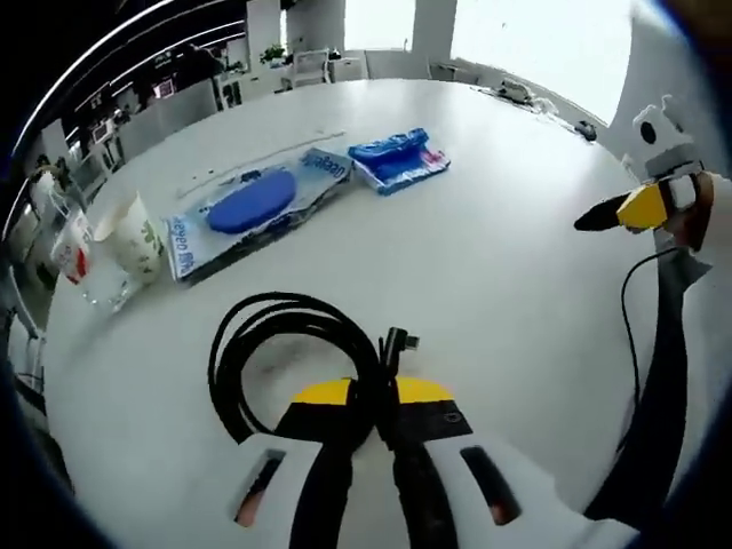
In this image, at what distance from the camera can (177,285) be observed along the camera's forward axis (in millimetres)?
176

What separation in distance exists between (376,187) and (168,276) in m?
0.24

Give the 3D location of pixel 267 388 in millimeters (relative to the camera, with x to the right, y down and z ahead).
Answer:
(-69, 76, 134)

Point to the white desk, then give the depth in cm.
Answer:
(504, 263), 19.9 cm

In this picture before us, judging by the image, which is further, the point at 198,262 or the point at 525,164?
the point at 525,164

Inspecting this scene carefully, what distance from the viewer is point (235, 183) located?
0.827ft

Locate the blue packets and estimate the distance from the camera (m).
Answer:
(399, 158), 0.281 m

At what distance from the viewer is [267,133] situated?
379 millimetres

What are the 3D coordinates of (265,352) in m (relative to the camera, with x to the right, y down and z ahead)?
(-0.073, 0.055, 0.148)

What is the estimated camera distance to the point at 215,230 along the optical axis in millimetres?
209

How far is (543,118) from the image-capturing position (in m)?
0.74

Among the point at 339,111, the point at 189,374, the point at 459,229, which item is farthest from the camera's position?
the point at 339,111

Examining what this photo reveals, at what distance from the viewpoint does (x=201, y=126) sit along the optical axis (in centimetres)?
50.3

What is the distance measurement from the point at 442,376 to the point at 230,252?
198 millimetres

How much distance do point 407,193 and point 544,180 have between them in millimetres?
275

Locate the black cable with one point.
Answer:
(301,355)

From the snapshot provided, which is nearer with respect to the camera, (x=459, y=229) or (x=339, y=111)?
(x=459, y=229)

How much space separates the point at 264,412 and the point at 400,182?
9.94 inches

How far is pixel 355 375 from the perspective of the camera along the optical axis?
0.14 m

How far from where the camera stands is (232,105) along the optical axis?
6.389ft
